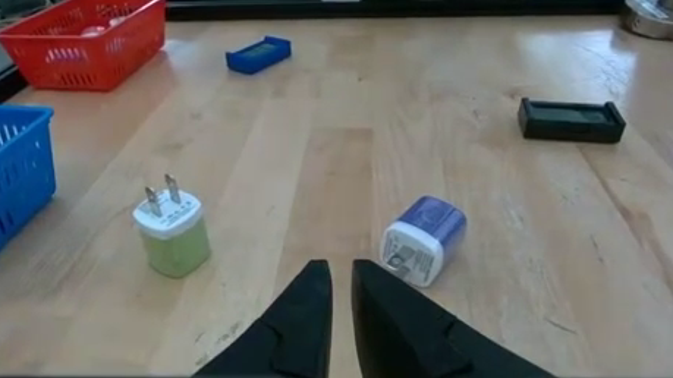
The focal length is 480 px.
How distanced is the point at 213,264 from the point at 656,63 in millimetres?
436

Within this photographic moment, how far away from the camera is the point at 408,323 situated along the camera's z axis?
0.244ft

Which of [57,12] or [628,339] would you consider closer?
[628,339]

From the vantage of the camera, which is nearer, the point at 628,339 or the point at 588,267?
the point at 628,339

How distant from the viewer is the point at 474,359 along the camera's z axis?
0.063 m

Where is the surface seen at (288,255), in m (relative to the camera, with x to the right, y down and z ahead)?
(-0.027, 0.036, 0.255)

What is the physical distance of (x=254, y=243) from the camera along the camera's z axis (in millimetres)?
263

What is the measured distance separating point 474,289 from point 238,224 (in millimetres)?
133

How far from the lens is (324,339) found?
2.80 inches

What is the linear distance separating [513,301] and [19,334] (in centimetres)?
23.4

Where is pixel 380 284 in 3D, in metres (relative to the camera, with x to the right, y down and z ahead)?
(0.008, 0.018, 0.091)

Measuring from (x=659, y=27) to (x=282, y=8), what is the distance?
404 mm

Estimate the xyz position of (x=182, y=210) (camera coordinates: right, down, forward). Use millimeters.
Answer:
(-78, 11, 233)

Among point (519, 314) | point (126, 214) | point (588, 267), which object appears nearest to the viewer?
point (519, 314)

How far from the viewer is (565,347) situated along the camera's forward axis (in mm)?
209

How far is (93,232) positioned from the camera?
0.271m

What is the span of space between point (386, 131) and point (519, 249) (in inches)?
5.60

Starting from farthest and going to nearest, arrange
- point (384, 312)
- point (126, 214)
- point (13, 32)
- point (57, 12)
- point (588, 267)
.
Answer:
point (57, 12) → point (13, 32) → point (126, 214) → point (588, 267) → point (384, 312)

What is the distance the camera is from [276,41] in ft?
1.590

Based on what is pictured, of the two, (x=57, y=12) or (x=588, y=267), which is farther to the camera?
(x=57, y=12)

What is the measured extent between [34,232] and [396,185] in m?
0.225

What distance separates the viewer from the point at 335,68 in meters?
0.465

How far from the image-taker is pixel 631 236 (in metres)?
0.267
